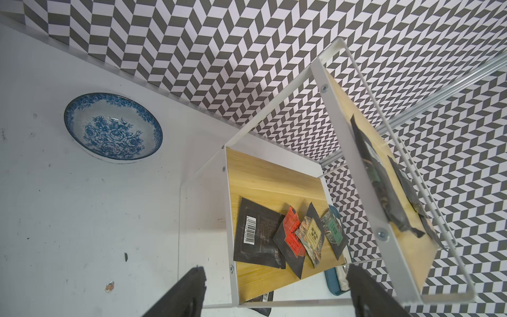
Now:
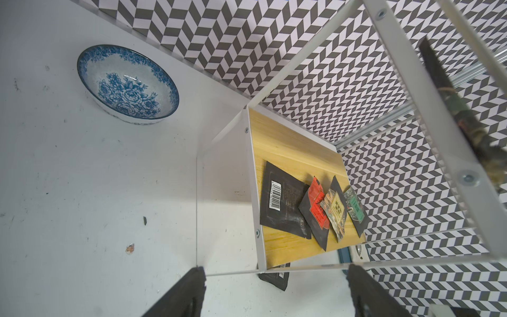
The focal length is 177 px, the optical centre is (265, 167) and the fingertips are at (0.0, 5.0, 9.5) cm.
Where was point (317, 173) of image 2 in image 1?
[293, 202]
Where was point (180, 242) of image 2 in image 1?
[161, 276]
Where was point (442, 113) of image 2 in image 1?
[365, 179]
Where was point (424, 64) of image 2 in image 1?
[354, 136]
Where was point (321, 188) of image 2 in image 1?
[297, 216]
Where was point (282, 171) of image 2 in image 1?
[258, 205]
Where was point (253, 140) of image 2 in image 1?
[229, 179]
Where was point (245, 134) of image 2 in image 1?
[223, 173]
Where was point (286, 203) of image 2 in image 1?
[260, 236]
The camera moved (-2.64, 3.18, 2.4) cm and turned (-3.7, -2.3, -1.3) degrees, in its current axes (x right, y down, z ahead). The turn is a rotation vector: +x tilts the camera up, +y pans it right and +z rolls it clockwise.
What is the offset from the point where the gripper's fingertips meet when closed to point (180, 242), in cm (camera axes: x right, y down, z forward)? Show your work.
In image 1: (161, 276)
Lens distortion: small, but non-square pixels can throw off triangulation
Depth ≈ 28.8 cm
Right of the camera ≈ -13.9 cm
Down from the camera ≈ 11.4 cm
Offset = (right, down, depth) - fingertips = (-13.9, 11.4, 28.8) - (0.0, 5.0, 9.5) = (-13.9, 6.4, 19.3) cm
Would the fingertips close on that exact spot? no
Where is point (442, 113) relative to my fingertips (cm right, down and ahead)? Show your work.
In image 1: (365, 179)
Lens distortion: small
Corrected for the turn = (365, 179) rotated by (3.7, 2.3, 1.3) degrees = (374, 170)
Disparity in x = 374 - 442 = -68 px
Pixels from centre = 374 - 265 = 109 px
Depth = (focal length · move right - pixels from centre · move ahead) / disparity = (177 · (-2.64) - 109 · 2.4) / (-68) = (-467.28 - 261.6) / (-68) = -728.88 / (-68) = 10.7 cm
Right of the camera = (x - centre x) · depth / focal length = (442 - 265) · 10.7 / 177 = 10.7 cm
Down from the camera = (y - centre y) · depth / focal length = (113 - 167) · 10.7 / 177 = -3.3 cm
Offset = (right, down, depth) - fingertips = (10.7, -3.3, 10.7) - (0.0, 5.0, 9.5) = (10.7, -8.3, 1.2) cm
Would the fingertips close on that exact spot? no
